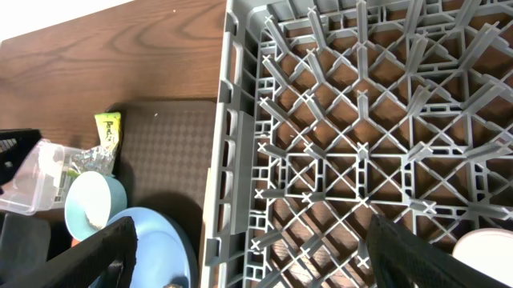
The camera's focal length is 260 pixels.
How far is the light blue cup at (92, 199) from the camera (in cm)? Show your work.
Actual size: about 12.2 cm
Opposite edges: (65, 223), (116, 179)
Apparent size = sqrt((116 - 65)^2 + (223 - 179)^2) = 67 px
Distance = focal length * actual size / apparent size = 260 * 12.2 / 67 = 47.3 cm
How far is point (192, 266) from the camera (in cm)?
37.1
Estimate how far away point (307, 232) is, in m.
0.337
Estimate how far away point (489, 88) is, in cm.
24.1
